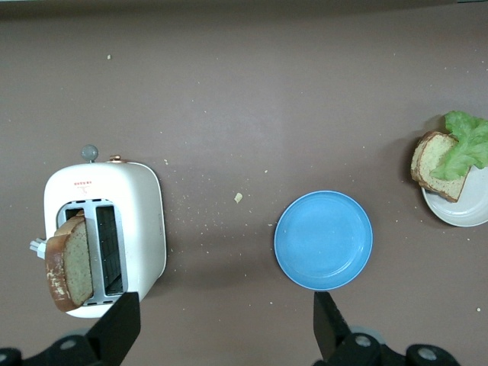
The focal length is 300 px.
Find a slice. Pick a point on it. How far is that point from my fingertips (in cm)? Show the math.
Where the fingertips would meet: pixel (228, 297), depth ≈ 16.4 cm
Slice: pixel (69, 272), depth ≈ 35.1 cm
Forward = object depth - fingertip depth = 35.1 - 16.4 = 18.7 cm
Right of the fingertips ≈ -20.3 cm
Down from the fingertips ≈ 4.1 cm
Straight-line distance = √(forward² + right² + down²) = √(18.7² + (-20.3)² + 4.1²) = 27.9 cm
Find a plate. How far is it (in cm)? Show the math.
Position in the image: (324, 232)
Opposite edges: (287, 276), (358, 205)
Size in the image = √((358 - 287)² + (276 - 205)²) = 100 px
Physical size ≈ 19.8 cm
Depth = focal length × physical size / size in the image = 300 × 19.8 / 100 = 59.4 cm
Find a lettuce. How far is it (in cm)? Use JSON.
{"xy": [468, 129], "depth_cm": 56.9}
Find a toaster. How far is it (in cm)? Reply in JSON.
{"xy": [116, 192], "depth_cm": 41.0}
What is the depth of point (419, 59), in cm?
59.6
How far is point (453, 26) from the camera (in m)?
0.598
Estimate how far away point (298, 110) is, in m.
0.584
